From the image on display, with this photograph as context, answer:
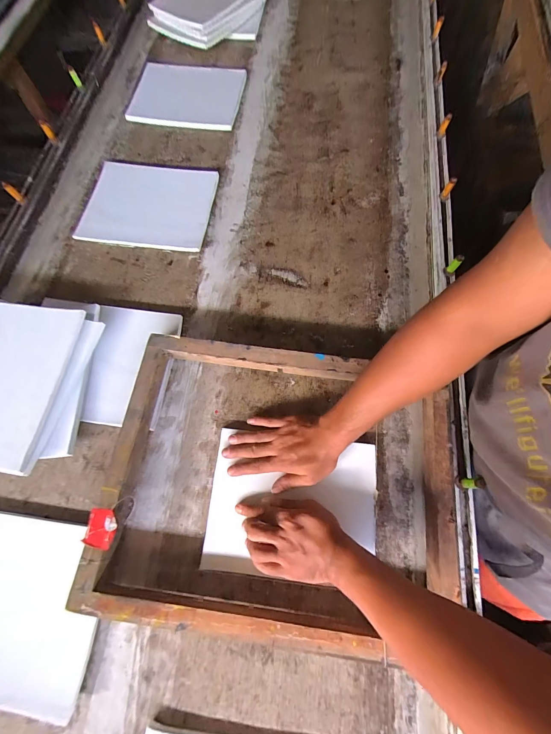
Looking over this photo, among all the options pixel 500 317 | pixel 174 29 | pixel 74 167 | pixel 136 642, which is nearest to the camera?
pixel 500 317

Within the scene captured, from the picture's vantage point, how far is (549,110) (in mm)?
853

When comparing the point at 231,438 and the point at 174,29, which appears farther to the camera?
the point at 174,29

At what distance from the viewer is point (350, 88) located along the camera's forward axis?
751 millimetres

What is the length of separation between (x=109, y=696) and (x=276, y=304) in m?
0.621

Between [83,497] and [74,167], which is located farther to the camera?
[74,167]

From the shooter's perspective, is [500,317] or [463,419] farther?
[463,419]

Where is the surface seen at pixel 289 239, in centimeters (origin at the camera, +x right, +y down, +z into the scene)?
(2.9, -26.6, 64.0)

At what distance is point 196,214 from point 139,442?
1.539 feet

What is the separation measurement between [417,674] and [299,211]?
733mm

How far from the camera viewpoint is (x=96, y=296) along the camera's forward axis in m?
0.599

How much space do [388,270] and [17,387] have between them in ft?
2.268

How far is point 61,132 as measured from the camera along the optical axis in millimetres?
674

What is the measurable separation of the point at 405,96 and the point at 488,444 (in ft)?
2.821

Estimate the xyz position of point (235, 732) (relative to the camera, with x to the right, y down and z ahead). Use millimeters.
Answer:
(-50, 459, 386)

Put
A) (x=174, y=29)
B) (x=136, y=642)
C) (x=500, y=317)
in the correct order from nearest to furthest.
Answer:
(x=500, y=317) → (x=136, y=642) → (x=174, y=29)

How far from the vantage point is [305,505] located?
17.61 inches

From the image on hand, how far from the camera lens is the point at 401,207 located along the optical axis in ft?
2.173

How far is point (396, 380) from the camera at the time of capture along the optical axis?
388 mm

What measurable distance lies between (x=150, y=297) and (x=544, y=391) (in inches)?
23.77

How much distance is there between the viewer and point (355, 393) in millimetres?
424

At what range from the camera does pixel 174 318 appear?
570mm

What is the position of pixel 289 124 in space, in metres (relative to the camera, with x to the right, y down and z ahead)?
(0.034, -0.586, 0.741)
